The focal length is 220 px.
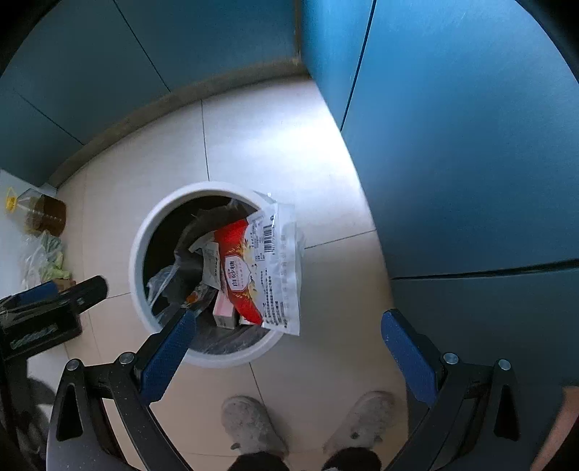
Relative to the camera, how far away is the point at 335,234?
1.681ft

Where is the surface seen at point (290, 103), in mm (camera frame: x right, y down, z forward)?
(0, -418, 571)

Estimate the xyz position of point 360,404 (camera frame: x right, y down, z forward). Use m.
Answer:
(0.175, 0.397, 0.433)

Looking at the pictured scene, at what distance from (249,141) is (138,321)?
58.8cm

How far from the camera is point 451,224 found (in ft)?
0.626

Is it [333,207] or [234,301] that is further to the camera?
[333,207]

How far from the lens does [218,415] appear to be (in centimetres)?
44.7

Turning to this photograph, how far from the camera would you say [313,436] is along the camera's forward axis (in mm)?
431

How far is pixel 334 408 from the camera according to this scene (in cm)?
44.5

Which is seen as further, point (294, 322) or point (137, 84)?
point (137, 84)

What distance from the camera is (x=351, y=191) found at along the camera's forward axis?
0.526 meters

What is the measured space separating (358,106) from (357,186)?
0.774 feet

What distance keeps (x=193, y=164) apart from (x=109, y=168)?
38.5 centimetres

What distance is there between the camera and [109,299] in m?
0.505

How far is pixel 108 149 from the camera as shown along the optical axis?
0.589m

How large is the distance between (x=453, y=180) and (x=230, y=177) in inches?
19.66

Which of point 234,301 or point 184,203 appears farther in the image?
point 234,301

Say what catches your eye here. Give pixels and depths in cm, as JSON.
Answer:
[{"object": "round white trash bin", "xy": [139, 253], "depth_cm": 26.2}]
